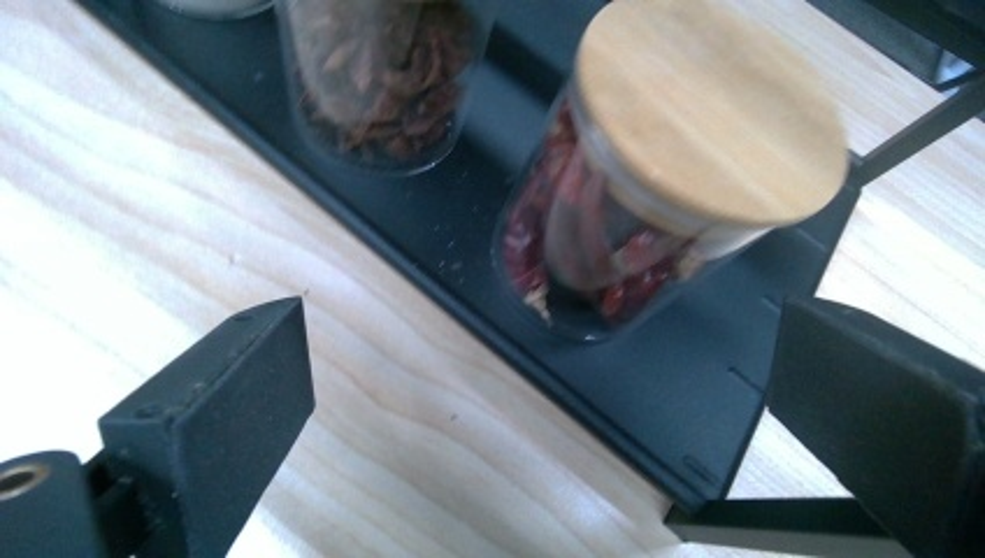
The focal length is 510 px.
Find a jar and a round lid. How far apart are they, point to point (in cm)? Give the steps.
Jar: pixel (693, 156), depth ≈ 10.5 cm
Round lid: pixel (707, 103), depth ≈ 11.3 cm
Difference in the image plane ≈ 1.5 cm
Depth difference = 11.3 - 10.5 = 0.8 cm
Total distance = √(difference in the image plane² + depth difference²) = √(1.5² + 0.8²) = 1.7 cm
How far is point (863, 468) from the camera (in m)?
0.07
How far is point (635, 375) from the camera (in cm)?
17.5
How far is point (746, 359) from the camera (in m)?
0.19
